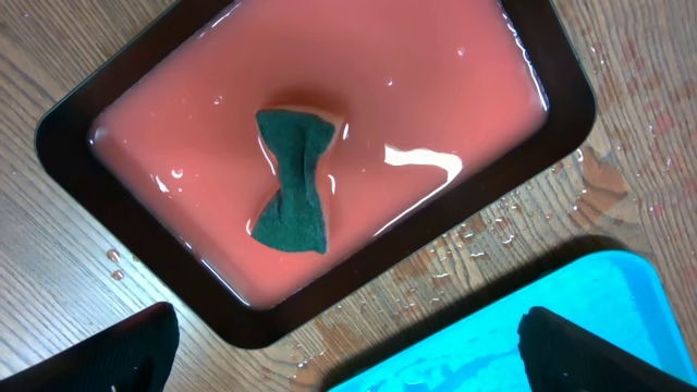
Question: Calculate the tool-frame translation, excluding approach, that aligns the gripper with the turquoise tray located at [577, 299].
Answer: Right by 0.185 m, then down by 0.127 m

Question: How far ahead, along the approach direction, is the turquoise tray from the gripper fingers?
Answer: 0.148 m

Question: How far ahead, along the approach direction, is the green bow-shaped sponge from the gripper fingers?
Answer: 0.126 m

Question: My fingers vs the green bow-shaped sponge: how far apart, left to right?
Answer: Left by 0.032 m

